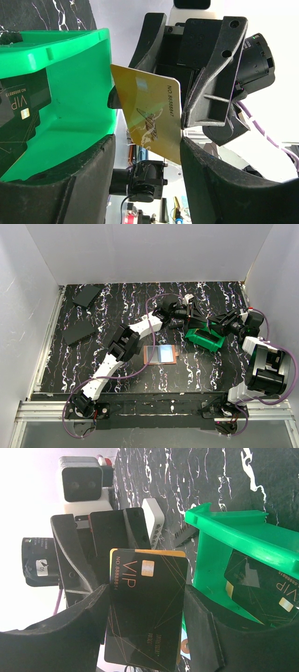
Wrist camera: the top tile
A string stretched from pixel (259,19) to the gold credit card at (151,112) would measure 40.1 cm.
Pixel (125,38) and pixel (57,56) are 36.6 cm apart.
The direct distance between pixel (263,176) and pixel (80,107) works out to 37.1 cm.
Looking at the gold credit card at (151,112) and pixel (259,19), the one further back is pixel (259,19).
